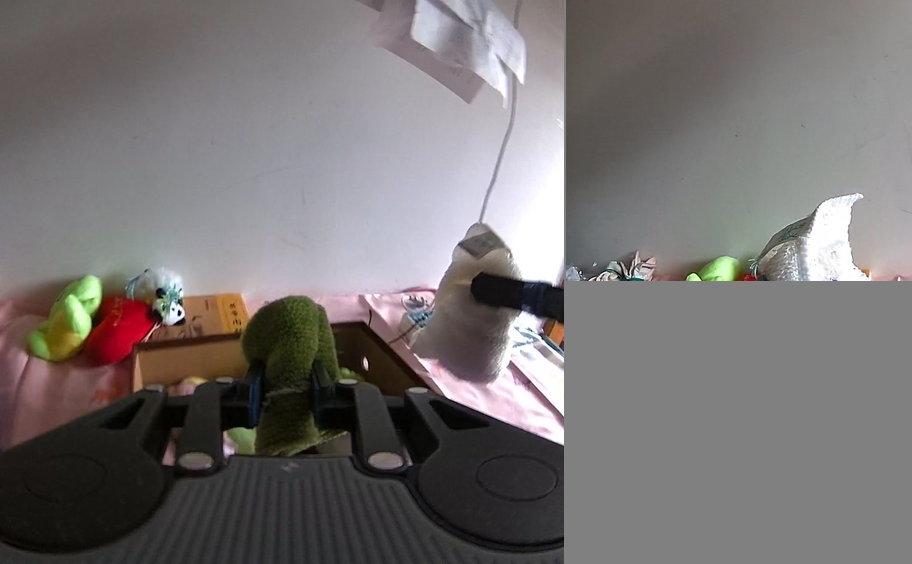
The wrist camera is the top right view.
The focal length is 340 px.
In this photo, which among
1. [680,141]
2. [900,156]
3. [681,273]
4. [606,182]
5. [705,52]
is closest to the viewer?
[900,156]

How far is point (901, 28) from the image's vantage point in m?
0.528

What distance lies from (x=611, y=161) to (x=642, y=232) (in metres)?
0.204

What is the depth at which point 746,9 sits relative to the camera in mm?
653

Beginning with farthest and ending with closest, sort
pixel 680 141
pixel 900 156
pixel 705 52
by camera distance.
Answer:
pixel 680 141 > pixel 705 52 > pixel 900 156

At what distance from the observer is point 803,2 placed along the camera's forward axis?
60.1cm

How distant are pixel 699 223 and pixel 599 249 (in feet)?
1.403

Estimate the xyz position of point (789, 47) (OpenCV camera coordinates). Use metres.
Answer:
(0.089, -0.176, 0.626)

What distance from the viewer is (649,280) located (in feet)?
2.788

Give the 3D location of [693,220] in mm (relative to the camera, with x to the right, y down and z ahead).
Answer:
(-109, 182, 787)

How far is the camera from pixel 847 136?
1.971 feet

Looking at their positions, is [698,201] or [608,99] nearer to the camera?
[698,201]

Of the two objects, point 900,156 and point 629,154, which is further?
point 629,154

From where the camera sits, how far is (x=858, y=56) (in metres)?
0.572

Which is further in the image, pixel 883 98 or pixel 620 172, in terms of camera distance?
pixel 620 172

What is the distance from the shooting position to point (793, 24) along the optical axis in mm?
616

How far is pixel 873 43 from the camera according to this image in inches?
21.87

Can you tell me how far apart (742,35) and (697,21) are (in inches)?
4.51

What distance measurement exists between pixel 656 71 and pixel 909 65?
53.6 cm

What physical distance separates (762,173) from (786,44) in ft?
0.842

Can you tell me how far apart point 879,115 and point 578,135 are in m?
0.805

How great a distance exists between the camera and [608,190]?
0.910 m

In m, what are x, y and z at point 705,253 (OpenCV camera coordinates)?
(-0.085, 0.266, 0.787)
